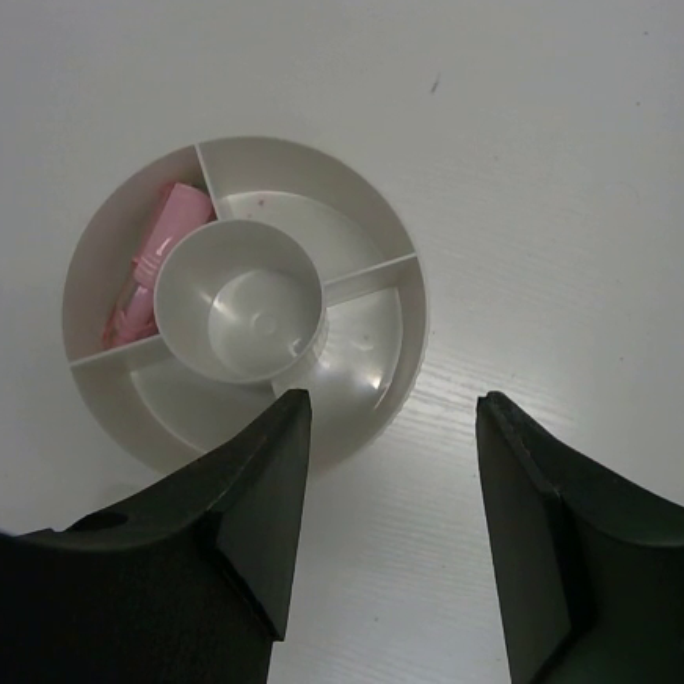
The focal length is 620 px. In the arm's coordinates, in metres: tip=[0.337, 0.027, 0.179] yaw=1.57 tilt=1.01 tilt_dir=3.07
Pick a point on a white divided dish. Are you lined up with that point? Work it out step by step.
White divided dish: at (292, 292)
Going straight down, the gripper lands at: (361, 406)
Gap right in the image ≈ -0.030 m
Gap up in the image ≈ 0.044 m
Image right, in the arm's axes = (cos(yaw), sin(yaw)) = (cos(1.57), sin(1.57)) = (0.001, 1.000)
Image up, in the arm's axes = (-sin(yaw), cos(yaw)) = (-1.000, 0.001)
Move = gap right * image right + gap up * image up = -0.030 * (0.001, 1.000) + 0.044 * (-1.000, 0.001) = (-0.044, -0.030) m
Target = tip + move = (0.337, 0.027) + (-0.044, -0.030) = (0.293, -0.003) m
Distance to move = sqrt((-0.044)^2 + (-0.030)^2) = 0.053 m
Lined up (within 0.02 m)? 0.053 >= 0.02, so no
